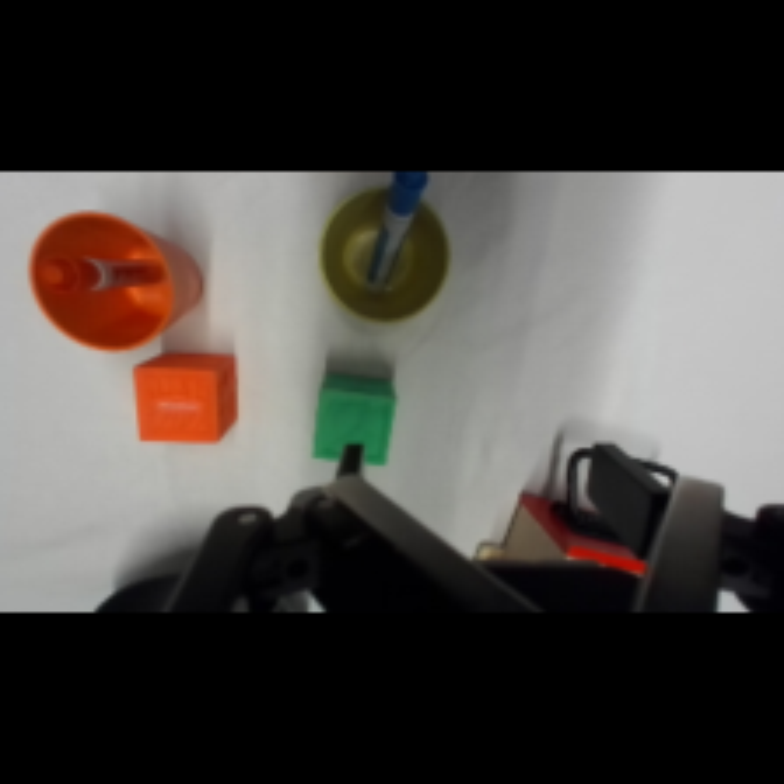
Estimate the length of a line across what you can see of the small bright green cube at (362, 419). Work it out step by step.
Physical size ~ 5.4 cm
Edges: (316, 414), (389, 423)
Size in pixels = sqrt((389 - 316)**2 + (423 - 414)**2) = 74 px
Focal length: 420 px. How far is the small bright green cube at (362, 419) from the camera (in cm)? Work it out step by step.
Distance from the camera = focal length * physical size / size in pixels = 420 * 5.4 / 74 = 30.6 cm
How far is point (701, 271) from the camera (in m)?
0.36
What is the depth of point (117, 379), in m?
0.34
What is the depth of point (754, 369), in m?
0.39
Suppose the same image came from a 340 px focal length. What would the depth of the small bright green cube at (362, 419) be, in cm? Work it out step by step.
Distance from the camera = focal length * physical size / size in pixels = 340 * 5.4 / 74 = 24.8 cm
